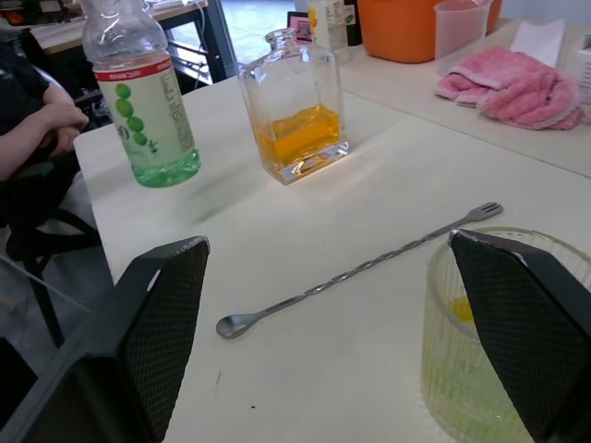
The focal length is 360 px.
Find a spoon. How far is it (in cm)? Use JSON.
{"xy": [235, 325], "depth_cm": 26.2}
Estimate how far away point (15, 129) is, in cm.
78.3
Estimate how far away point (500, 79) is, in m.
0.420
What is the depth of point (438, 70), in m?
0.540
